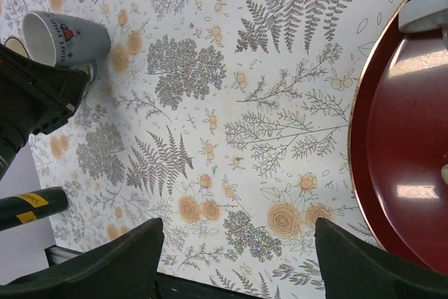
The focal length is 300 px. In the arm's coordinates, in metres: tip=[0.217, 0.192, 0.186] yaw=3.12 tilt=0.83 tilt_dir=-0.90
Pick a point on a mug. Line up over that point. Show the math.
Mug: pixel (59, 40)
Where the gripper would land: (343, 166)
Error right in the picture ≈ -0.334 m
Error up in the picture ≈ 0.135 m
Picture right, in the arm's axes = (cos(yaw), sin(yaw)) = (cos(3.12), sin(3.12)) = (-1.000, 0.022)
Picture up, in the arm's axes = (-sin(yaw), cos(yaw)) = (-0.022, -1.000)
Move = error right · picture right + error up · picture up = -0.334 · (-1.000, 0.022) + 0.135 · (-0.022, -1.000) = (0.331, -0.142) m
New position = tip + move = (0.217, 0.192) + (0.331, -0.142) = (0.548, 0.050) m
Distance to move = √(0.331² + (-0.142)²) = 0.360 m
Lined up already (within 0.02 m)? 0.360 ≥ 0.02, so no
